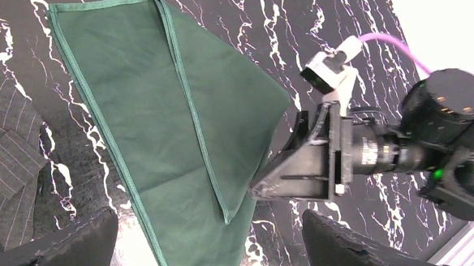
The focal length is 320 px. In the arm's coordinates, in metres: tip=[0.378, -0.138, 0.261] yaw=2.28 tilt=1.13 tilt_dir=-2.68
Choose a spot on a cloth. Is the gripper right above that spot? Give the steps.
Cloth: at (186, 112)
Spot straight below the gripper: (115, 228)
Gap right in the picture ≈ 0.082 m
Gap up in the picture ≈ 0.157 m
Picture right, in the arm's axes = (cos(yaw), sin(yaw)) = (cos(2.28), sin(2.28)) = (-0.651, 0.759)
Picture up, in the arm's axes = (-sin(yaw), cos(yaw)) = (-0.759, -0.651)
Move = gap right * picture right + gap up * picture up = 0.082 * (-0.651, 0.759) + 0.157 * (-0.759, -0.651) = (-0.173, -0.040) m
New position = tip + move = (0.378, -0.138) + (-0.173, -0.040) = (0.205, -0.178) m
Distance to move = sqrt((-0.173)^2 + (-0.040)^2) = 0.178 m
Lined up (within 0.02 m)? 0.178 >= 0.02, so no
